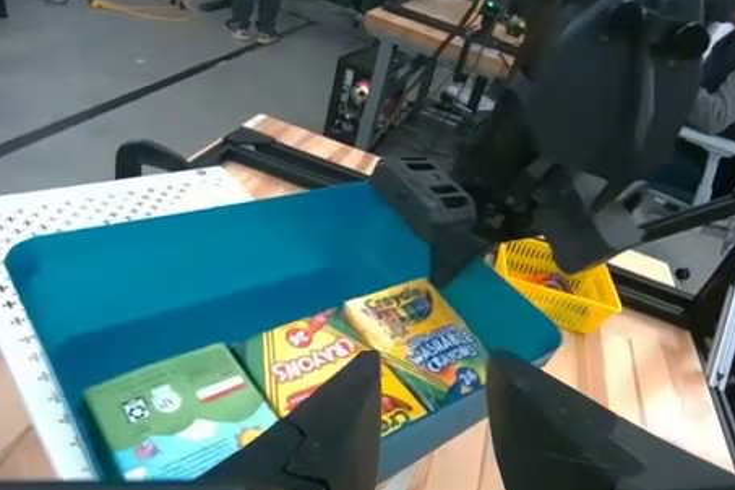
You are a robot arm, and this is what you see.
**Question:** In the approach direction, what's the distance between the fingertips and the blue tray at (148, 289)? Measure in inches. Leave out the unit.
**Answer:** 7.7

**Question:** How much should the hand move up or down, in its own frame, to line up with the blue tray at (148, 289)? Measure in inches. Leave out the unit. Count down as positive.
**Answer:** 2.3

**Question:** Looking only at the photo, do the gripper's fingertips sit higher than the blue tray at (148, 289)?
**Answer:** no

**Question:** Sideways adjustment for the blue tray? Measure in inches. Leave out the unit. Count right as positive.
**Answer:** -6.1

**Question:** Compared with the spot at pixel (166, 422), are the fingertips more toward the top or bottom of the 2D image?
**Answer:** top

